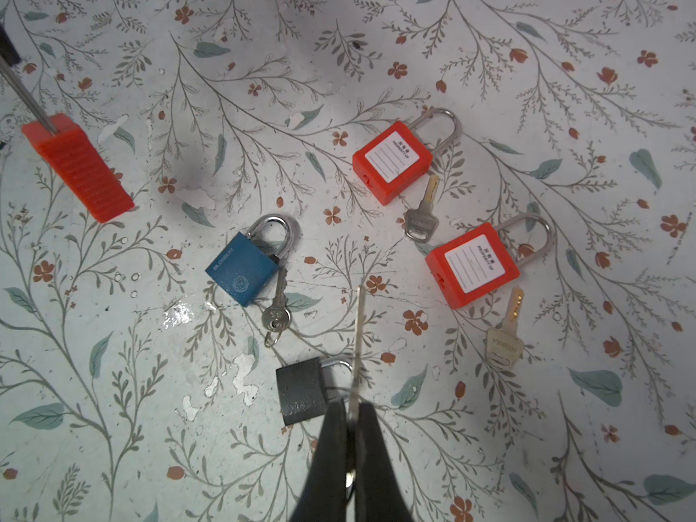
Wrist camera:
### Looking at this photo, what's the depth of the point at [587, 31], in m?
0.250 metres

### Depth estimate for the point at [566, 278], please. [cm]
20.3 centimetres

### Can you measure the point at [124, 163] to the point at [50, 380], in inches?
6.1 inches

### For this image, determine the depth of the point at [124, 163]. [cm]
23.6 centimetres

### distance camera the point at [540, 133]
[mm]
229 millimetres

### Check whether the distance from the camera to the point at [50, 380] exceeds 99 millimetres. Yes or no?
yes

